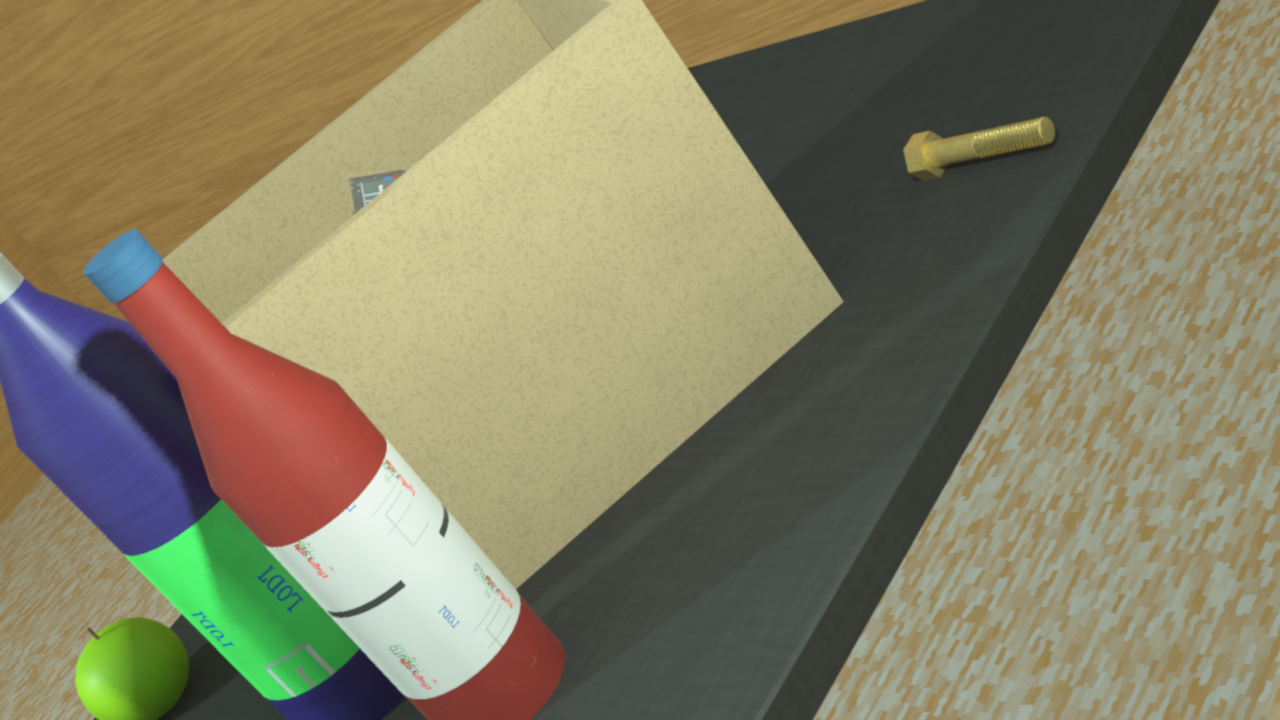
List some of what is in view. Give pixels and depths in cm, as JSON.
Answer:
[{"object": "bottle", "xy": [340, 507], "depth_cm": 80.1}]

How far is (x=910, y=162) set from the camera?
41.45 inches

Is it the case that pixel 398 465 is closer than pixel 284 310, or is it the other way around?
pixel 398 465

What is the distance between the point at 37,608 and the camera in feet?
13.295

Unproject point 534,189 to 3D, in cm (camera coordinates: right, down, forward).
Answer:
(-5.5, -9.0, 91.9)

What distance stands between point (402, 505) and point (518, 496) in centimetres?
14.4

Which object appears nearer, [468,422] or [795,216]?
[468,422]

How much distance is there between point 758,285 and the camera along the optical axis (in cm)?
98.3

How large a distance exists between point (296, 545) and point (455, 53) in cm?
38.9

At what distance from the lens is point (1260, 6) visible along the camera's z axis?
292.8 cm

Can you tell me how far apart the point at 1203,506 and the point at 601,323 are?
134.7cm

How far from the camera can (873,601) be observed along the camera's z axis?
824mm

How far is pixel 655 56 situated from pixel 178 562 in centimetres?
36.0

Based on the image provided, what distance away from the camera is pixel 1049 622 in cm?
209.0

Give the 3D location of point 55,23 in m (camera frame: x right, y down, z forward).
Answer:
(-1.436, -0.827, 4.300)

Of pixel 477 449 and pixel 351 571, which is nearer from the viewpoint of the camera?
pixel 351 571

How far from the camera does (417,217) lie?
0.898m

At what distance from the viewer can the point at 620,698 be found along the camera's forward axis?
83.6 centimetres
